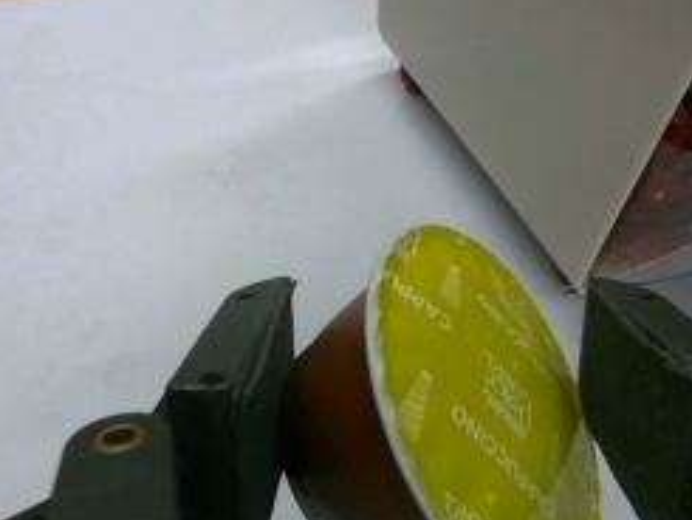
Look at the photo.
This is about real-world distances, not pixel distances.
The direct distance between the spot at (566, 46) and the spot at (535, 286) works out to 8.6 centimeters.
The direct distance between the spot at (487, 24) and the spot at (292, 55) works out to 13.0 centimeters.
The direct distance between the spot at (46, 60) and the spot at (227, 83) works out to 8.6 centimeters.
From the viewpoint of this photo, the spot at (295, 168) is 25.2 centimeters away.
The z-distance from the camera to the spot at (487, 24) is 19.3 centimeters.
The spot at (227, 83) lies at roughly 28.6 centimeters from the camera.
